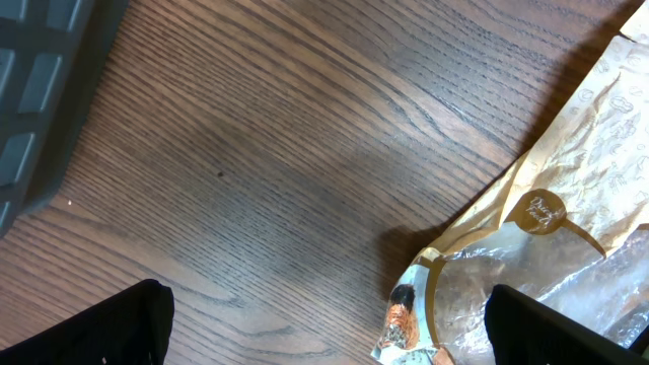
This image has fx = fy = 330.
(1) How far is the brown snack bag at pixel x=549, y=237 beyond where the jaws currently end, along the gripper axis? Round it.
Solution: 6 centimetres
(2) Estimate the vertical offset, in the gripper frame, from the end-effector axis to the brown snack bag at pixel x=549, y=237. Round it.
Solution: 2 centimetres down
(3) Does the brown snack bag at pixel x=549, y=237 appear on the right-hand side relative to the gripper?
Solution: yep
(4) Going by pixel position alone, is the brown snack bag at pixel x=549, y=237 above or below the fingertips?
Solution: above
